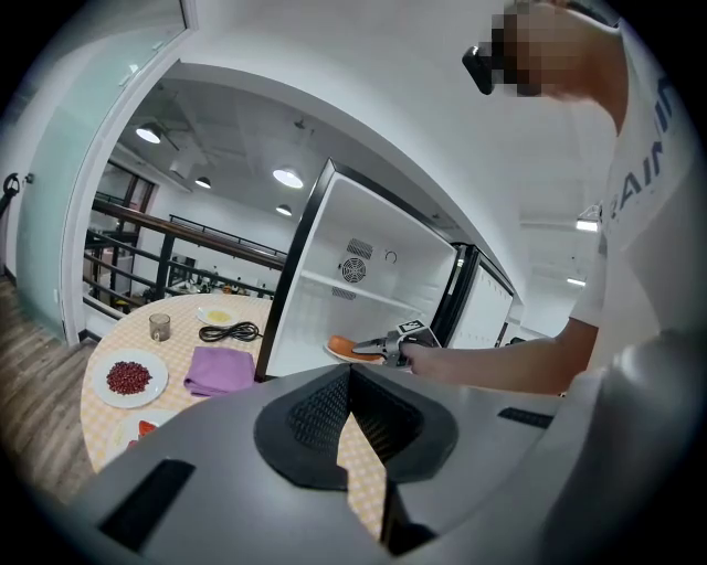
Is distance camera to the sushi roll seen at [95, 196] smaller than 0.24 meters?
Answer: not in the image
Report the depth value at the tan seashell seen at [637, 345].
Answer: not in this picture
What depth does the camera see the fridge seen at [365, 277] at?
Answer: approx. 0.531 meters
Measure the straight-line distance from point [215, 305] to point [428, 258].
Answer: approx. 0.760 meters
